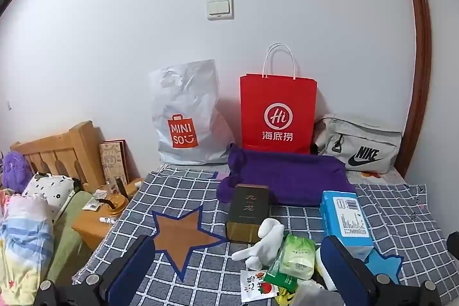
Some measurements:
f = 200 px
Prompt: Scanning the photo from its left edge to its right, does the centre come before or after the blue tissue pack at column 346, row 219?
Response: before

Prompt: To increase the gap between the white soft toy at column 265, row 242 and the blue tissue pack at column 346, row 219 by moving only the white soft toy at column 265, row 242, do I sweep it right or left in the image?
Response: left

